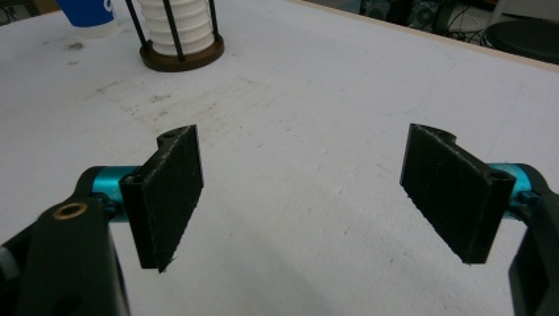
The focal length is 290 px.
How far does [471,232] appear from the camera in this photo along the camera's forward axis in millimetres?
76

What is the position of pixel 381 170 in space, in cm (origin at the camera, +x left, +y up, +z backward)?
(-8.0, -1.0, -22.4)

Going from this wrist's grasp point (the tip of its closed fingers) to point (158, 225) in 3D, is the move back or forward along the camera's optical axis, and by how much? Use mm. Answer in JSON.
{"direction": "back", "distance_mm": 36}

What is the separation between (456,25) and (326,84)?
6.690ft

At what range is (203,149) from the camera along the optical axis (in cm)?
24.6

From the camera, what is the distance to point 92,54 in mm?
382

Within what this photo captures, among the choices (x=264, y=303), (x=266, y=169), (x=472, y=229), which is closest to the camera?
(x=472, y=229)

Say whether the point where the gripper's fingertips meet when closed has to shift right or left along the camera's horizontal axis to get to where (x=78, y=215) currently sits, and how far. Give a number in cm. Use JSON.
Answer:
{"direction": "left", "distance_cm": 5.4}

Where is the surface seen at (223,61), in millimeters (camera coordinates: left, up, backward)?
(70, 121, -361)

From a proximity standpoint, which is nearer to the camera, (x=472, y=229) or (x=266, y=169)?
(x=472, y=229)

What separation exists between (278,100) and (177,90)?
0.114 metres

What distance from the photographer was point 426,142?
0.314ft

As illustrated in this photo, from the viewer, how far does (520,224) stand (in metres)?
0.188

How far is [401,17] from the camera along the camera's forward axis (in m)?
1.538

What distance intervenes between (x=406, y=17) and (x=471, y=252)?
1.808 meters

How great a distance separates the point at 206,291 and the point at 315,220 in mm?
81

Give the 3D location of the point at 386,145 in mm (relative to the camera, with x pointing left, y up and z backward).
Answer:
(-92, 10, -245)

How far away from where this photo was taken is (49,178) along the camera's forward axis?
0.739 ft

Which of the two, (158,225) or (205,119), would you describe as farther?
(205,119)

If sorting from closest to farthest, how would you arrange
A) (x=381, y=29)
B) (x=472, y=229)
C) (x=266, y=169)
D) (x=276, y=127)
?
(x=472, y=229), (x=266, y=169), (x=276, y=127), (x=381, y=29)

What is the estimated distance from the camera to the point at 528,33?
907 millimetres

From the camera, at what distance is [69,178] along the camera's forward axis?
0.225m

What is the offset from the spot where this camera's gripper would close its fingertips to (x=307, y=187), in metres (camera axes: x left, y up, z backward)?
(-0.012, -0.016, -0.101)

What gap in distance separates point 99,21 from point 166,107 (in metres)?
0.235

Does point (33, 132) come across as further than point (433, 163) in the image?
Yes

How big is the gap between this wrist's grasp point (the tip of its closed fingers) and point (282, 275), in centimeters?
8.4

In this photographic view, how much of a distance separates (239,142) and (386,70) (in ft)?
0.666
